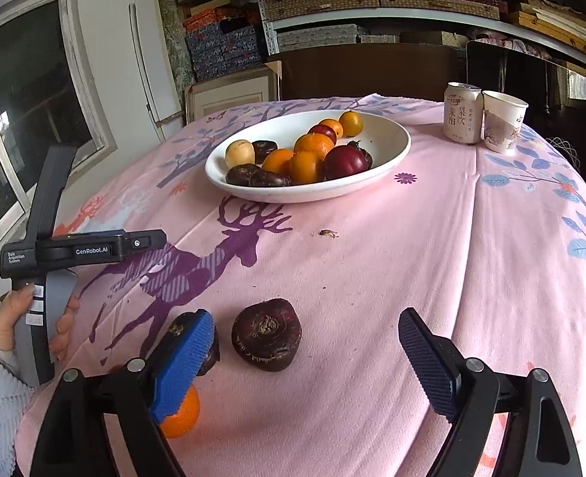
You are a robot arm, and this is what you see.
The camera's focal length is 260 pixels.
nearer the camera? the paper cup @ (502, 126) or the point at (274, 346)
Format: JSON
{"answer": "point at (274, 346)"}
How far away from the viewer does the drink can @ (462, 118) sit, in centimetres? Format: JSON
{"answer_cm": 29.2}
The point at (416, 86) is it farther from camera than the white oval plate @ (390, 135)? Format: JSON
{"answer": true}
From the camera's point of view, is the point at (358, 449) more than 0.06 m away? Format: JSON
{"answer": true}
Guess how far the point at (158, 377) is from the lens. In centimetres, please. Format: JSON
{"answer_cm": 6.6}
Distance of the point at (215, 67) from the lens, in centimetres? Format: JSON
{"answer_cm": 130.1}
